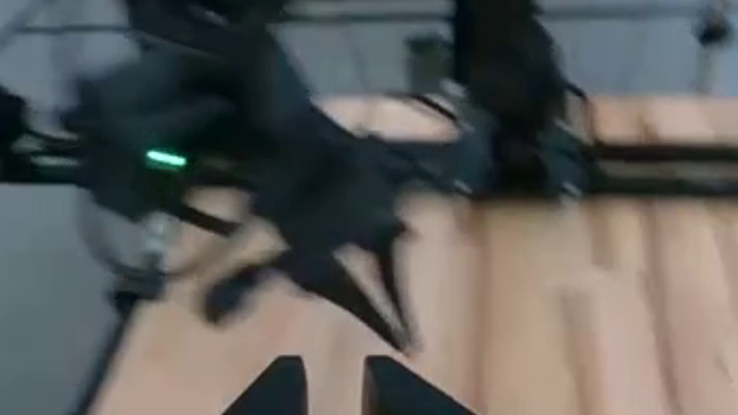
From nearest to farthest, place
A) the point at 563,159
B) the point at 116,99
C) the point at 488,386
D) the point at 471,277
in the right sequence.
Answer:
the point at 116,99
the point at 488,386
the point at 471,277
the point at 563,159

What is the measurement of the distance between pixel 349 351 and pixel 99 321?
0.261m

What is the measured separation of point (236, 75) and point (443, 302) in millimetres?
370

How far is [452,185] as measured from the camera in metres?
0.775

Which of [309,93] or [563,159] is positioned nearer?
[309,93]

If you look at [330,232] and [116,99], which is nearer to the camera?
[116,99]

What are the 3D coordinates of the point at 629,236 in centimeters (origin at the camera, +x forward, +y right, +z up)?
(70.3, 24.7, -3.0)

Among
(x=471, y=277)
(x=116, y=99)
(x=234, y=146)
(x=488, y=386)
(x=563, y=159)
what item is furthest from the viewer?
(x=563, y=159)

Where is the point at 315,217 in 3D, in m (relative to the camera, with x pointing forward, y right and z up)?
(0.373, -0.030, -0.006)

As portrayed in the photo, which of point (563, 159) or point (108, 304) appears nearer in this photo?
point (108, 304)

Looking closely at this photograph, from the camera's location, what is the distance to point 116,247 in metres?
0.737

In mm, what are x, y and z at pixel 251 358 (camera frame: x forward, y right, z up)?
(617, -108, -138)

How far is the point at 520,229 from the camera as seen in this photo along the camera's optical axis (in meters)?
0.719

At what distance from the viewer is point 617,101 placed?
2.738 feet

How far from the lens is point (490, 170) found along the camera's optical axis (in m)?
0.755

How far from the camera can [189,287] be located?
0.688m

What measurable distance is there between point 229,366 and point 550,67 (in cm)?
40.9

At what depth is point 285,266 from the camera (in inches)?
15.03

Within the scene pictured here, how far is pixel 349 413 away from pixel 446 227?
238 mm

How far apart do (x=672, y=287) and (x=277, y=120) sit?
1.466ft

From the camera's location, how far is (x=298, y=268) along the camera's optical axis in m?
0.381

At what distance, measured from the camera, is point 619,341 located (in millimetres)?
611

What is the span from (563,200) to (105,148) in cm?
53.1
